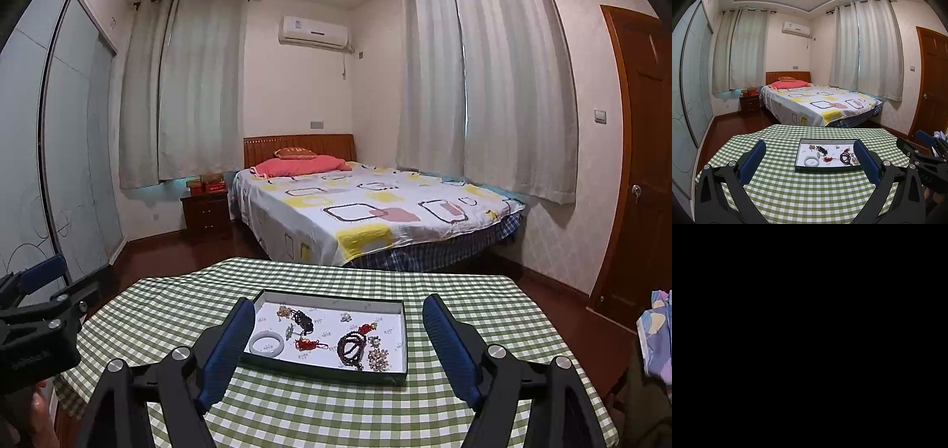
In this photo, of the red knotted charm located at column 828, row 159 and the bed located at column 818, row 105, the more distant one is the bed.
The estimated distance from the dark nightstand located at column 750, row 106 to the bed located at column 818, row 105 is 5.5 ft.
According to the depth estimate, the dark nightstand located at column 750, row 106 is 6.7 ft from the camera.
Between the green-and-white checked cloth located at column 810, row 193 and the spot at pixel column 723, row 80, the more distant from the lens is the spot at pixel column 723, row 80.
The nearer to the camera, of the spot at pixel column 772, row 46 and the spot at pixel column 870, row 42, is the spot at pixel column 870, row 42.
